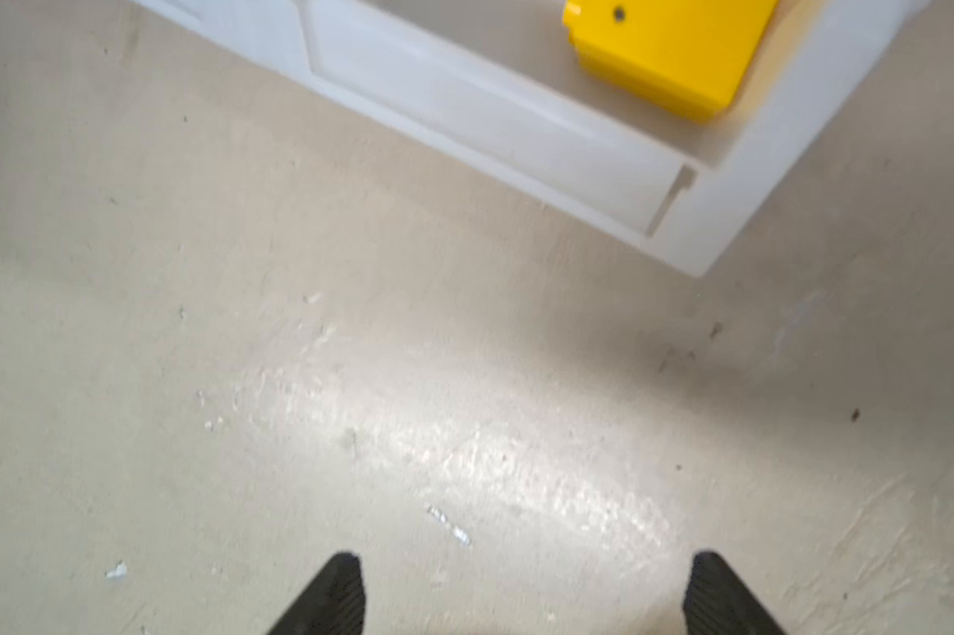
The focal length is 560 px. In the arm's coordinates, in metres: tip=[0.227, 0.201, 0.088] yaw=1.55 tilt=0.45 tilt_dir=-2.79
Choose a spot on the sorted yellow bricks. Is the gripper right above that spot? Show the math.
Sorted yellow bricks: at (676, 6)
Spot straight below the gripper: (562, 437)
Offset right in the picture ≈ 0.029 m
Offset up in the picture ≈ 0.105 m
Picture right, in the arm's axes = (cos(yaw), sin(yaw)) = (cos(1.55), sin(1.55)) = (0.021, 1.000)
Picture up, in the arm's axes = (-sin(yaw), cos(yaw)) = (-1.000, 0.021)
Move = offset right · picture right + offset up · picture up = 0.029 · (0.021, 1.000) + 0.105 · (-1.000, 0.021) = (-0.104, 0.031) m
New position = tip + move = (0.227, 0.201) + (-0.104, 0.031) = (0.123, 0.232) m
Distance to move = √((-0.104)² + 0.031²) = 0.109 m
Lined up (within 0.02 m)? 0.109 ≥ 0.02, so no
